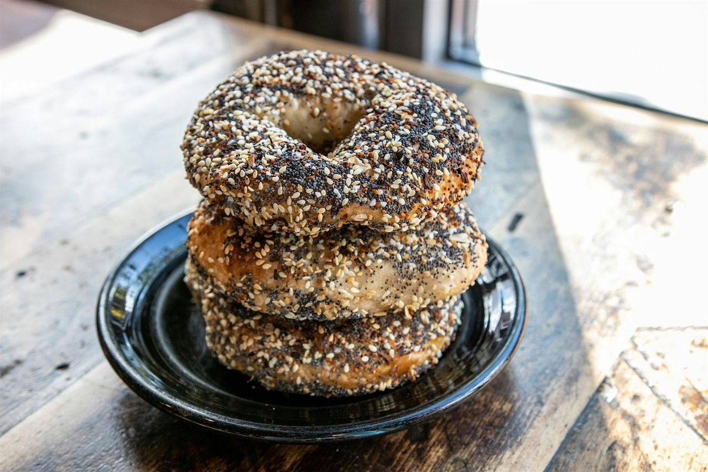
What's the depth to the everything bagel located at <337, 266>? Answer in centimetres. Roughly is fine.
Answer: 41 centimetres.
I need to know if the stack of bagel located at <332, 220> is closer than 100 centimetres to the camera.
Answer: Yes.
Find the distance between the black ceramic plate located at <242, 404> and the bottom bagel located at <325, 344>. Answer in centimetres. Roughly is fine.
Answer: 4 centimetres.
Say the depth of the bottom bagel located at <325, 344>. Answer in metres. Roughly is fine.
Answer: 0.42 metres.
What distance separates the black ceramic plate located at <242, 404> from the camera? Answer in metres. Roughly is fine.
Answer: 0.41 metres.
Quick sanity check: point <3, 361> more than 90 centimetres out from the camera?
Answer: No.
